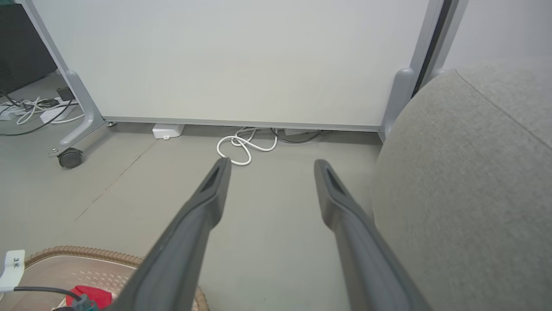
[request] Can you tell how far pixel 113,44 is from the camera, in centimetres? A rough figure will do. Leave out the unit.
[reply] 56
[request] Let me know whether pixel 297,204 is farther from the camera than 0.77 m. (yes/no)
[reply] No.
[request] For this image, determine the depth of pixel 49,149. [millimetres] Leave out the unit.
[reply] 748
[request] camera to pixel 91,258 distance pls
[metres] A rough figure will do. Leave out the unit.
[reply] 0.27
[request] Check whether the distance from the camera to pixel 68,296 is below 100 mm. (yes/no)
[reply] No.
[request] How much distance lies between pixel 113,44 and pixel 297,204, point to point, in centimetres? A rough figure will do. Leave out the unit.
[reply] 66
